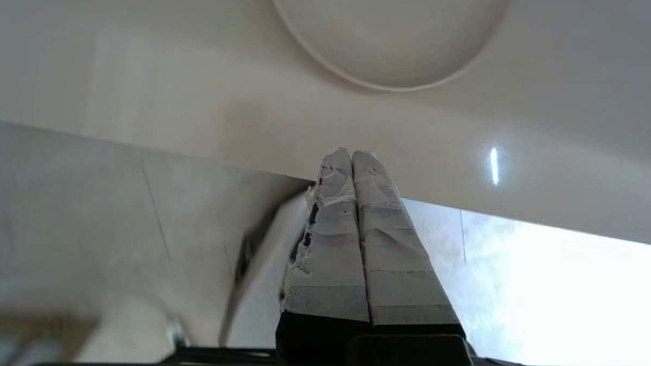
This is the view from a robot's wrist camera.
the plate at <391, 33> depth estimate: 0.289 m
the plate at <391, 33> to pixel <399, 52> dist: 0.017 m
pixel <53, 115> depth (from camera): 0.249 m
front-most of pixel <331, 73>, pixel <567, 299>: Pixel <331, 73>
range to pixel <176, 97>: 0.264 m
